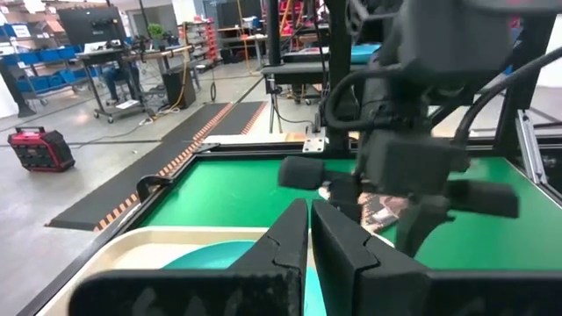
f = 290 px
Tell me if the red generator @ (x=39, y=146) would slide into a 0.7 m opening without touching the sides. (yes/no)
=> Yes
What distance separates the red generator @ (x=39, y=146) from the camera, in m? Leave out the unit.
=> 2.70
